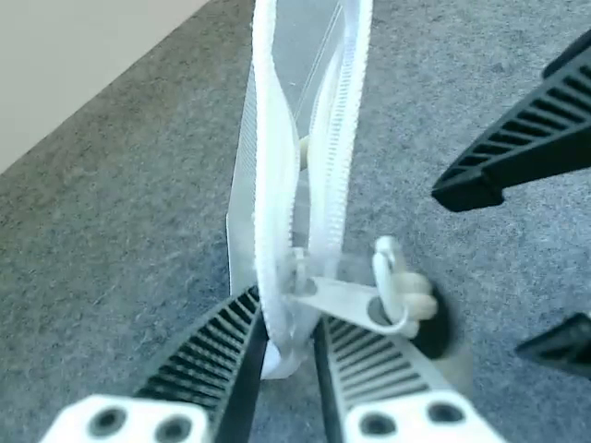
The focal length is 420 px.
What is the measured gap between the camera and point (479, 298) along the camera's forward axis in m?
0.261

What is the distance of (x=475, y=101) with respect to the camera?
0.344 m

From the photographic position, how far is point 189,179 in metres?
0.368

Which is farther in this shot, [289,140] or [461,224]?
[461,224]

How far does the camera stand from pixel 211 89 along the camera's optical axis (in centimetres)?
42.9

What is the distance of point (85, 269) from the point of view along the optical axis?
0.340 metres

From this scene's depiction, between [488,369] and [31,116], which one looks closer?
[488,369]

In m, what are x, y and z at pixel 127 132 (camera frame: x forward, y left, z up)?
(0.421, 0.170, 0.092)

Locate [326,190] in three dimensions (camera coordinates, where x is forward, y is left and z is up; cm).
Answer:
(9.4, -0.7, 0.8)

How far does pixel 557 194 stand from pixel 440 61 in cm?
16.4

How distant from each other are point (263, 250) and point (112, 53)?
1.582 feet

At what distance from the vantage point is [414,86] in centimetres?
36.9

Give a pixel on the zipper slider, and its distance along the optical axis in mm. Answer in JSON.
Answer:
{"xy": [295, 267], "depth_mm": 91}

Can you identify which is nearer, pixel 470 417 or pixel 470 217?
pixel 470 417

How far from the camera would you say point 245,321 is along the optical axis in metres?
0.105

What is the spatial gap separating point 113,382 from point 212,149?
0.677 ft

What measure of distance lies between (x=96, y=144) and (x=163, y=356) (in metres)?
0.391

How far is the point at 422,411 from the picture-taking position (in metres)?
0.070
